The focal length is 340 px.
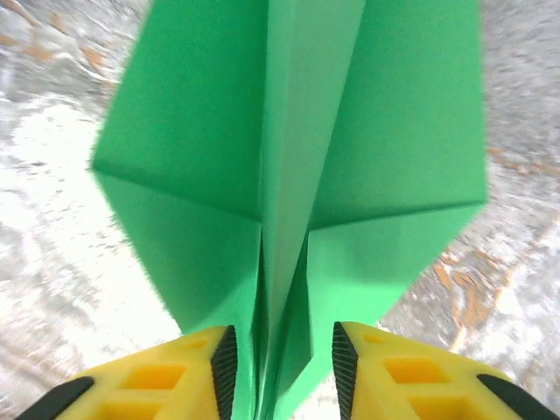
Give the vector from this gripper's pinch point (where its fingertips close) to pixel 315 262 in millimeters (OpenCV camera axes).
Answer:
(8, -21, 1)

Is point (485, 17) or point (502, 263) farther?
point (502, 263)

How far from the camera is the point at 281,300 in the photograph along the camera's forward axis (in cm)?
8.9

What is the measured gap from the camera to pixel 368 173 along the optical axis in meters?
0.094

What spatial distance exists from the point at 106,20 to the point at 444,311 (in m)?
0.141

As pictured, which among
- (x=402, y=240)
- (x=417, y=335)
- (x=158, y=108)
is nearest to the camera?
(x=158, y=108)

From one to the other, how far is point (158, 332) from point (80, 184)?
58mm

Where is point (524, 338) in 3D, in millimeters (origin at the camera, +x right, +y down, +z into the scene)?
(88, 46, 123)

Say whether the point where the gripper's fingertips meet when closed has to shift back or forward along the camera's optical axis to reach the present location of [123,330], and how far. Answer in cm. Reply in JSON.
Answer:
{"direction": "forward", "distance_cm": 3.0}

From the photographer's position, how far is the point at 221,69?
8.3 centimetres

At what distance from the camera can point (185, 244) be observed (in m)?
0.088

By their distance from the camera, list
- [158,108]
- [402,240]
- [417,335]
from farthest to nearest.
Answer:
[417,335], [402,240], [158,108]

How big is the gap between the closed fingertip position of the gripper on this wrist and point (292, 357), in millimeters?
6

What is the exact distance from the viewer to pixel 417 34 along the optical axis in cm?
8.8

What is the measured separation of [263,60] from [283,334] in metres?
0.072

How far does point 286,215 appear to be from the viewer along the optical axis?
0.084m

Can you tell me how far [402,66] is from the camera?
3.52 inches

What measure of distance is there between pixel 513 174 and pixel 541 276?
0.039 metres

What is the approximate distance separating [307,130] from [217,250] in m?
0.039

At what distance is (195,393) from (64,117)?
3.49 inches

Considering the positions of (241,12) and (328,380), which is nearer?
(241,12)

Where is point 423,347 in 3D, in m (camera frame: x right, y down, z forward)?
(0.031, 0.029, 0.073)

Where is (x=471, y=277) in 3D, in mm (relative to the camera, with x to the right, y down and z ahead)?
(65, 23, 116)

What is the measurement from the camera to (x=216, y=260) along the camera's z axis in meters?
0.091

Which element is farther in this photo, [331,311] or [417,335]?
[417,335]

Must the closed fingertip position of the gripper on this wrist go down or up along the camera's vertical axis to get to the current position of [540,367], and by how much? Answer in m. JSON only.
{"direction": "down", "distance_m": 0.023}

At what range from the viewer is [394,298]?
0.356 feet
